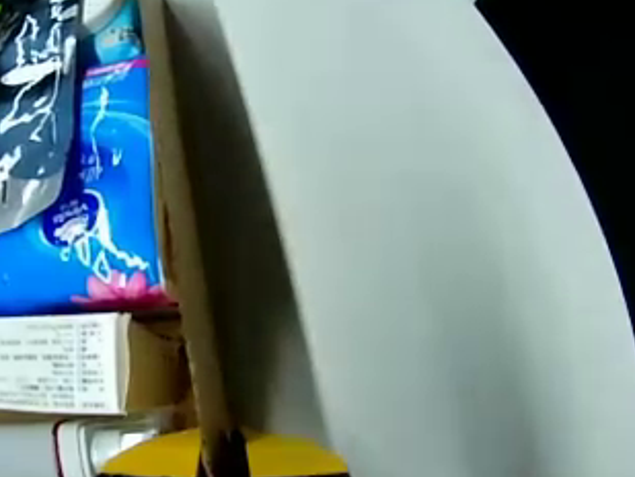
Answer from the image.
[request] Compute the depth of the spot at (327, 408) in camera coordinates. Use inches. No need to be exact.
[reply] It's roughly 6 inches from the lens.
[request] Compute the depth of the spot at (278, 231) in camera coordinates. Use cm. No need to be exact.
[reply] About 19 centimeters from the camera.
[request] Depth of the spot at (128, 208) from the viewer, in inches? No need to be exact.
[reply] 5 inches from the camera.
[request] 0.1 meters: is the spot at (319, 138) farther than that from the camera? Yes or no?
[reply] Yes.
